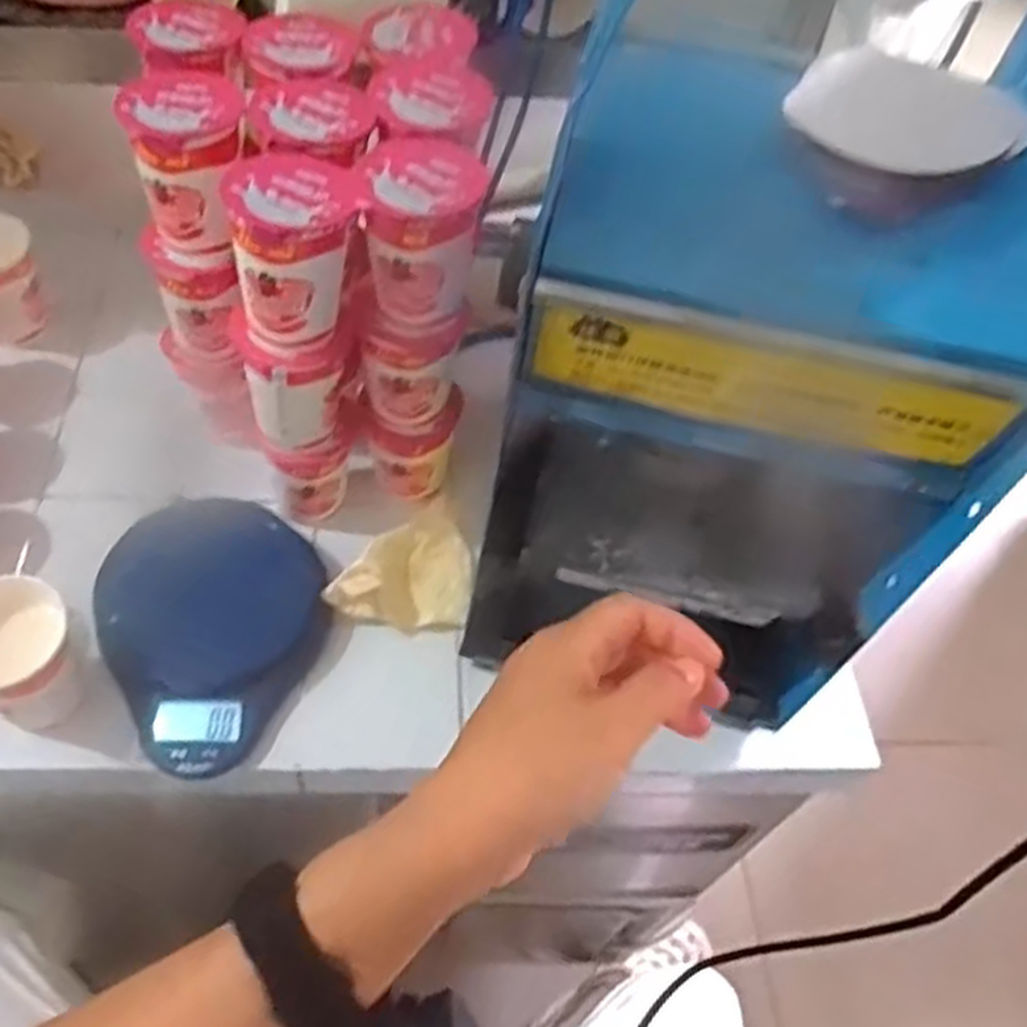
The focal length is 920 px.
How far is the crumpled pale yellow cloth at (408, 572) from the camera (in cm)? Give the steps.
Edges: (325, 589), (472, 589)
Actual size ≈ 9.7 cm
Size in the image = 472 - 325 = 147 px
Distance from the camera = focal length × actual size / size in the image = 920 × 9.7 / 147 = 60.7 cm
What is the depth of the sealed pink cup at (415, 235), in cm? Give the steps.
Edges: (404, 138), (423, 334)
Actual size ≈ 10.8 cm
Size in the image = √((423 - 404)² + (334 - 138)²) = 197 px
Distance from the camera = focal length × actual size / size in the image = 920 × 10.8 / 197 = 50.4 cm
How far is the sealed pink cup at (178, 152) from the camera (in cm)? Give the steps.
Edges: (178, 72), (178, 252)
Actual size ≈ 10.5 cm
Size in the image = 252 - 72 = 180 px
Distance from the camera = focal length × actual size / size in the image = 920 × 10.5 / 180 = 53.7 cm
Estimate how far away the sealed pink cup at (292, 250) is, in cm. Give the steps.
Edges: (289, 154), (289, 350)
Actual size ≈ 10.6 cm
Size in the image = 350 - 154 = 196 px
Distance from the camera = focal length × actual size / size in the image = 920 × 10.6 / 196 = 49.8 cm
